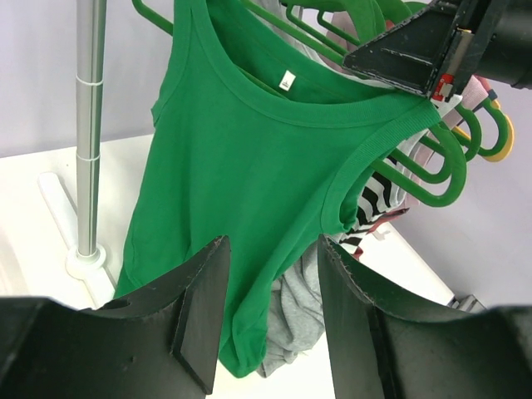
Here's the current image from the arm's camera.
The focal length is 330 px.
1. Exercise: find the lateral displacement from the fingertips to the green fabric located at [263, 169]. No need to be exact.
1 centimetre left
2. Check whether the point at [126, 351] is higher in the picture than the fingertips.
No
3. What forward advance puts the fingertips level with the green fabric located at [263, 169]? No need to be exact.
Approx. 17 centimetres
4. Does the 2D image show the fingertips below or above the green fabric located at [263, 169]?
Below
